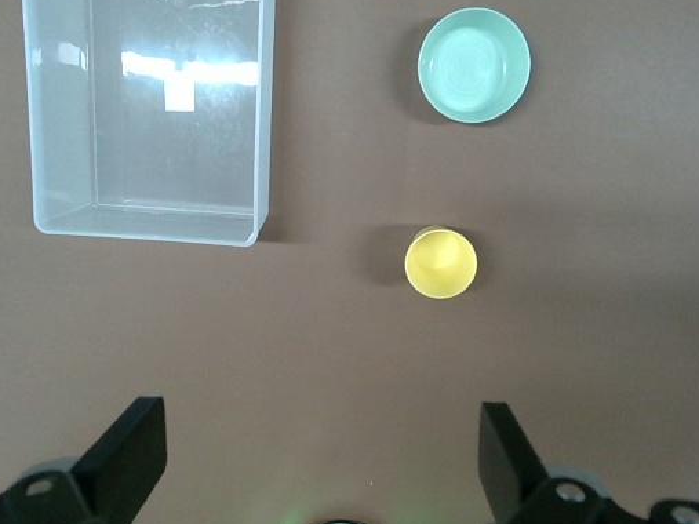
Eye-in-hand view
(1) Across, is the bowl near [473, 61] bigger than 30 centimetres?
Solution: nope
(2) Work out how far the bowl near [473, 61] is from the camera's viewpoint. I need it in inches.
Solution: 24
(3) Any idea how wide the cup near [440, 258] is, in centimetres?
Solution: 8
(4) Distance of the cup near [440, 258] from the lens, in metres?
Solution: 0.64
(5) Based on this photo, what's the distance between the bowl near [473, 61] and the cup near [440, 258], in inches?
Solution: 9
